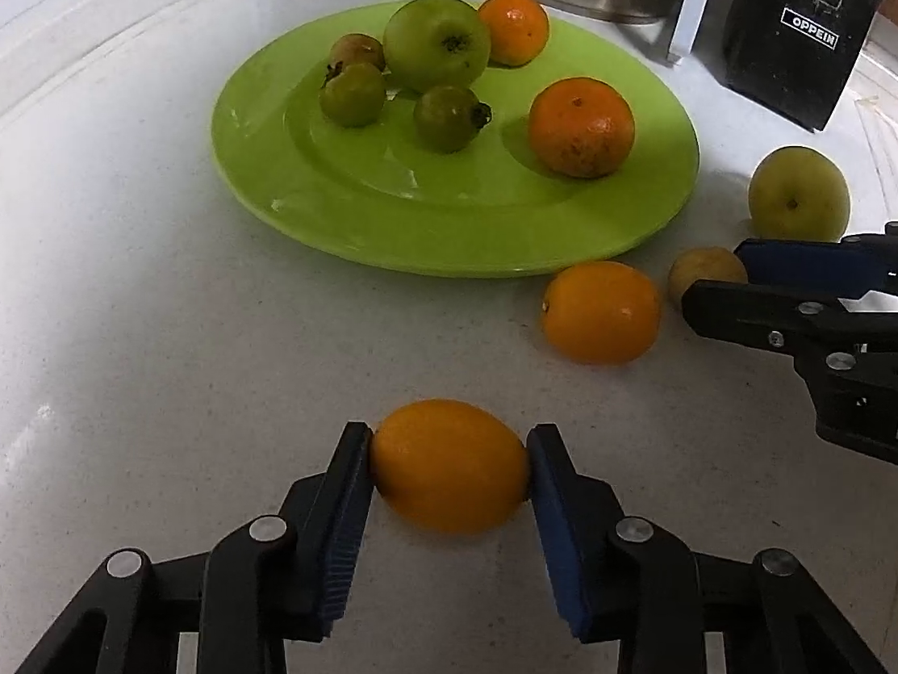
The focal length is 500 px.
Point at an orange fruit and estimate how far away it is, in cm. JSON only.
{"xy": [449, 463], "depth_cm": 10.4}
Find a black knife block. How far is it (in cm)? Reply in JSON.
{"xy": [785, 15], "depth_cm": 22.3}
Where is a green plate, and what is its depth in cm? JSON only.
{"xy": [364, 194], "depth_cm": 17.9}
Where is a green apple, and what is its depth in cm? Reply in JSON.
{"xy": [799, 198], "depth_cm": 16.3}
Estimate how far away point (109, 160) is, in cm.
20.2
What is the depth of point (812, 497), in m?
0.127
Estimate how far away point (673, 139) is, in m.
0.201
